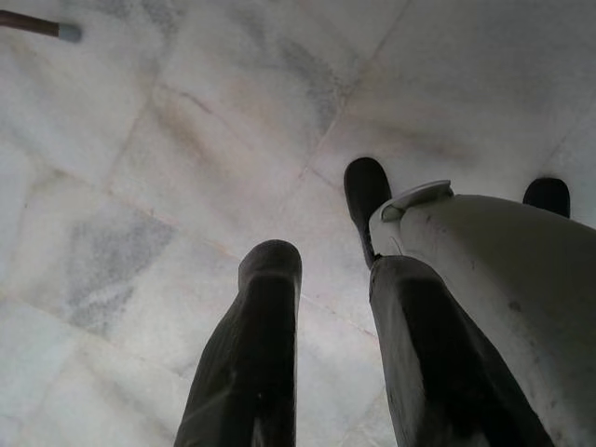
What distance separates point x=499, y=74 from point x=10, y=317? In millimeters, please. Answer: 947
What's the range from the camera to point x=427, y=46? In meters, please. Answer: 0.575
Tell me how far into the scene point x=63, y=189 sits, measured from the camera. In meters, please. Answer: 0.657
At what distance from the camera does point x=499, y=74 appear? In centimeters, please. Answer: 57.4
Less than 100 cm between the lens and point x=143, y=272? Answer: yep
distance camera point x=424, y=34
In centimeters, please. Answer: 57.3
